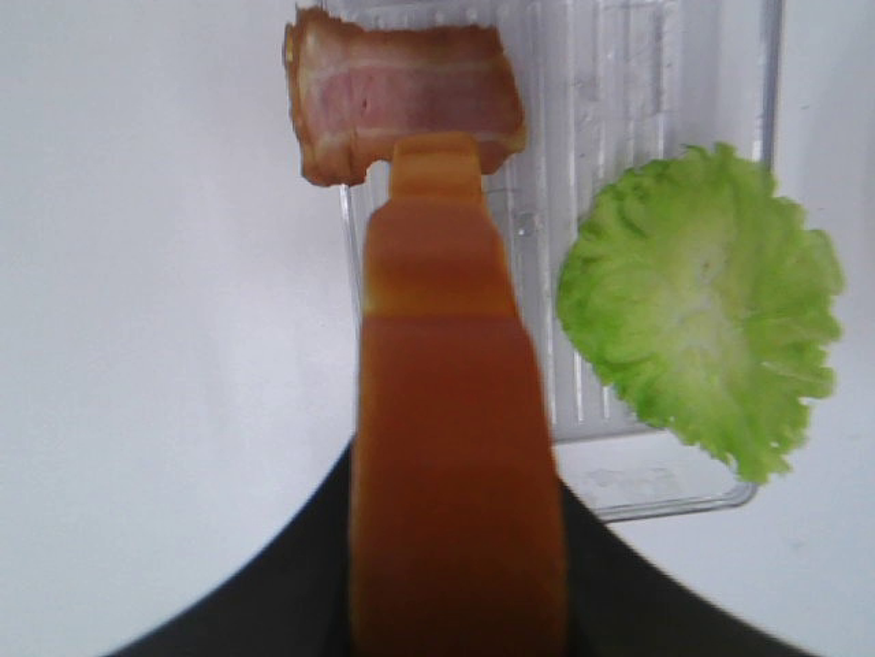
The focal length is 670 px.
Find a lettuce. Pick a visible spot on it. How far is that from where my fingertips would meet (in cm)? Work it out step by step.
Where the fingertips would meet: pixel (434, 476), depth ≈ 12.1 cm
Lettuce: pixel (697, 284), depth ≈ 24.3 cm
Forward = object depth - fingertip depth = 24.3 - 12.1 = 12.2 cm
Right of the fingertips ≈ 9.4 cm
Down from the fingertips ≈ -3.7 cm
Total distance = sqrt(forward^2 + right^2 + down^2) = sqrt(12.2^2 + 9.4^2 + (-3.7)^2) = 15.8 cm
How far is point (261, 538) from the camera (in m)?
0.29
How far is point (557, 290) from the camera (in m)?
0.27
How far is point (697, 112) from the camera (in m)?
0.26
